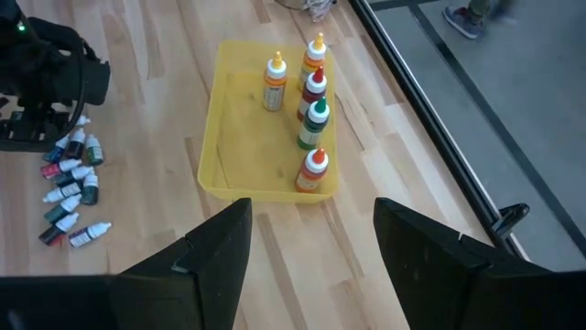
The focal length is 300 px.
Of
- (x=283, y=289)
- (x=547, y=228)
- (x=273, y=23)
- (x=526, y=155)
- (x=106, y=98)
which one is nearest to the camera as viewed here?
(x=283, y=289)

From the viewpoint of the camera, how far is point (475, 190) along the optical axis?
476 millimetres

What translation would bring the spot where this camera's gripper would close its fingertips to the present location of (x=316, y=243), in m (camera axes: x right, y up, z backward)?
(0.026, -0.098, -0.320)

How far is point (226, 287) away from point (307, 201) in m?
0.362

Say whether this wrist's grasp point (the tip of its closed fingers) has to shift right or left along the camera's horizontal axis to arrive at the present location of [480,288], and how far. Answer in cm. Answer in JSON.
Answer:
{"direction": "right", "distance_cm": 2.7}

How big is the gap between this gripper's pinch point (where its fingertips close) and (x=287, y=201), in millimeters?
331

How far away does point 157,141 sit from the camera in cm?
46.2

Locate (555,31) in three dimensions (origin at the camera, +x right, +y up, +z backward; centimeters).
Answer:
(181.6, 89.5, -201.6)

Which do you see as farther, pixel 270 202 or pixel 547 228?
pixel 547 228

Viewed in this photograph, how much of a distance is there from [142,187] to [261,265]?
0.206 metres

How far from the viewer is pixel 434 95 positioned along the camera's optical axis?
5.479 ft

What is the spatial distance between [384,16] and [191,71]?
174.6cm

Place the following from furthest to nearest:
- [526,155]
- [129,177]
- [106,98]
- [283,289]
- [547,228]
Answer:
[526,155] → [547,228] → [106,98] → [129,177] → [283,289]

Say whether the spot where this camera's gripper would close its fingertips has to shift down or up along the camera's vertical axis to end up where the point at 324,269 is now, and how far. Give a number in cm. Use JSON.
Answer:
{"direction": "down", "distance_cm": 13.1}

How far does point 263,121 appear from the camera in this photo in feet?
1.639

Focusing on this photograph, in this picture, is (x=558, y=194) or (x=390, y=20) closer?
(x=558, y=194)

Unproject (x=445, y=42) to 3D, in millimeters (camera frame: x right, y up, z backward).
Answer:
(977, 755, -1861)

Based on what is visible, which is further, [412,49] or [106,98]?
[412,49]

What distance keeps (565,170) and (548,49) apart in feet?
2.961

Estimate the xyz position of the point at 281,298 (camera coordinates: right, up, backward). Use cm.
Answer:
(-1.2, -18.1, -39.4)

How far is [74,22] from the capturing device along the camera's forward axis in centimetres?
53.6

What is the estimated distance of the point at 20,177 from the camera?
1.363 ft

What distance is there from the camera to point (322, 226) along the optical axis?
0.440 metres

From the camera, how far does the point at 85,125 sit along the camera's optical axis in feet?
1.504

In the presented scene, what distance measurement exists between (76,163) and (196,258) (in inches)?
18.08

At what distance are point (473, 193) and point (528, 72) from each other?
75.12 inches

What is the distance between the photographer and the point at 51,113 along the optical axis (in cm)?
37.5
